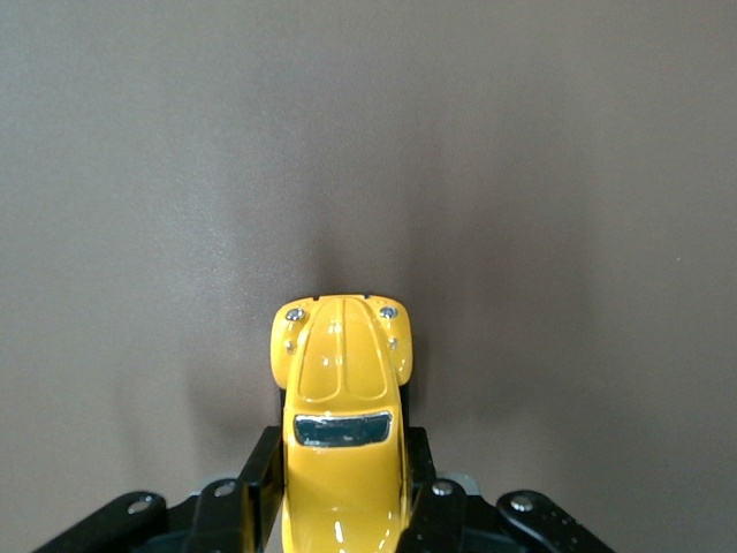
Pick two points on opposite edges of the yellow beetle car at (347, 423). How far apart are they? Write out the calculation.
Actual size ≈ 3.6 cm
Edge pixels: (283, 423), (402, 423)
Apparent size = 402 - 283 = 119 px
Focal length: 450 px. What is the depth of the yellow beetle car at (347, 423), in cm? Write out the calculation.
Depth = focal length · actual size / apparent size = 450 · 3.6 / 119 = 13.6 cm
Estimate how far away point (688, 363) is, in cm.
17.7
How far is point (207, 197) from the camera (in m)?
0.16
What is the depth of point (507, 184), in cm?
16.7
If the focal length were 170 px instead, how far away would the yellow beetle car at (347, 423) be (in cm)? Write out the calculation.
Depth = focal length · actual size / apparent size = 170 · 3.6 / 119 = 5.1 cm
